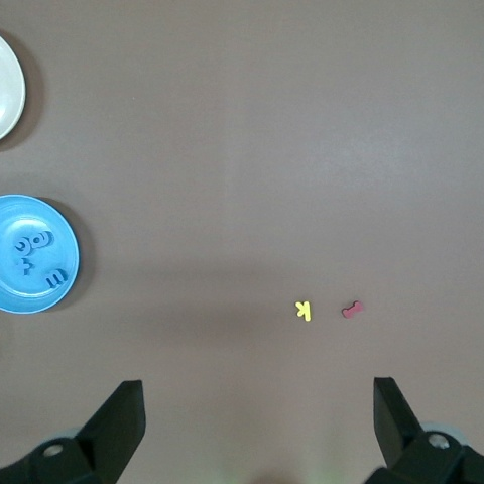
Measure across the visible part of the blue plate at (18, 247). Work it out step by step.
Real span ≈ 19.8 cm
Edges: (19, 195), (19, 313)
Span in pixels = 313 - 195 = 118 px
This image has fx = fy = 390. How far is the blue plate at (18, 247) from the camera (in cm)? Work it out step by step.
Distance = focal length × real span / span in pixels = 390 × 19.8 / 118 = 65.4 cm
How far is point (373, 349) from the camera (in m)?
0.67
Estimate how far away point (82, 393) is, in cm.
68.8
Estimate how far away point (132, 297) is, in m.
0.67
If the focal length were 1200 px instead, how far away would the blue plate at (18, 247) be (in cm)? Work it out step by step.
Distance = focal length × real span / span in pixels = 1200 × 19.8 / 118 = 201.4 cm
